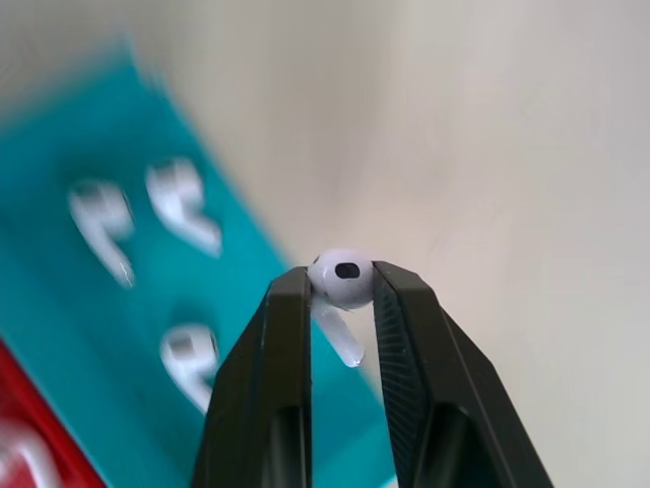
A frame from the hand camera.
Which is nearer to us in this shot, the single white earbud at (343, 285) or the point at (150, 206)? the single white earbud at (343, 285)
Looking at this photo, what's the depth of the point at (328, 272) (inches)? approx. 3.8 inches
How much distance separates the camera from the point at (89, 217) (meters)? approx. 0.142 meters
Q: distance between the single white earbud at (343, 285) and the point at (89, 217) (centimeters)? approx. 10.0 centimeters
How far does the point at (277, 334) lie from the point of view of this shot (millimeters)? approx. 69 millimeters
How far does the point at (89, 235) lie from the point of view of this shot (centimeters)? approx. 14.5 centimeters
